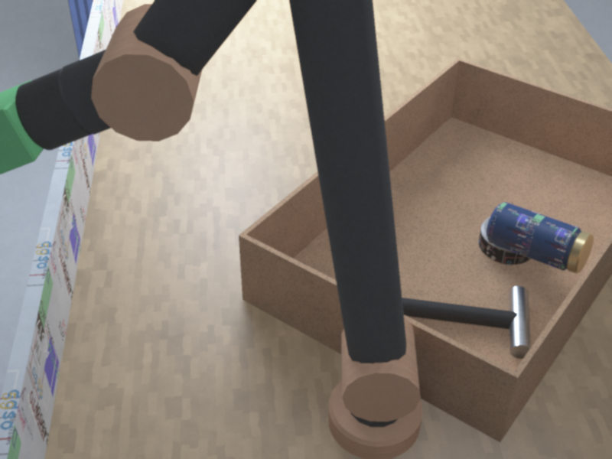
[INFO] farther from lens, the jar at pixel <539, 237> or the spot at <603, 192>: the spot at <603, 192>
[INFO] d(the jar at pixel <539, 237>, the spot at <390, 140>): 0.3 meters
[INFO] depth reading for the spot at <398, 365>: 0.9 meters
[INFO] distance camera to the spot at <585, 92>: 1.6 meters
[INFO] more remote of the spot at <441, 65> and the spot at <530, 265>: the spot at <441, 65>
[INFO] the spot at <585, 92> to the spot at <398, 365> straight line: 0.9 meters
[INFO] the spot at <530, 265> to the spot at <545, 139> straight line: 0.3 meters
